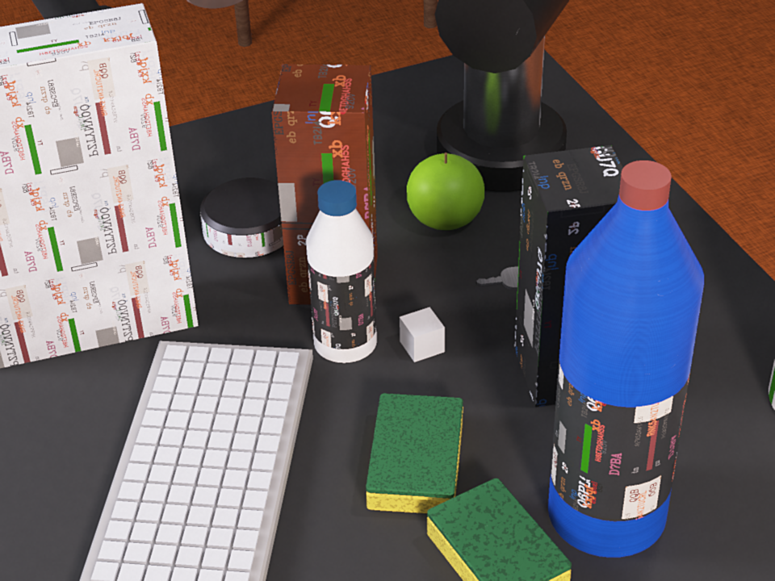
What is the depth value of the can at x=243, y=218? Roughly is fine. Approximately 130 cm
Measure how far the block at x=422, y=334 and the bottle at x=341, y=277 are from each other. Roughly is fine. Approximately 9 cm
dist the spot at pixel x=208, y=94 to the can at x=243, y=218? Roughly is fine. Approximately 152 cm
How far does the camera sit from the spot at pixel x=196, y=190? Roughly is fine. Approximately 140 cm
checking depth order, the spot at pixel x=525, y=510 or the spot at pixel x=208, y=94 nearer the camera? The spot at pixel x=525, y=510
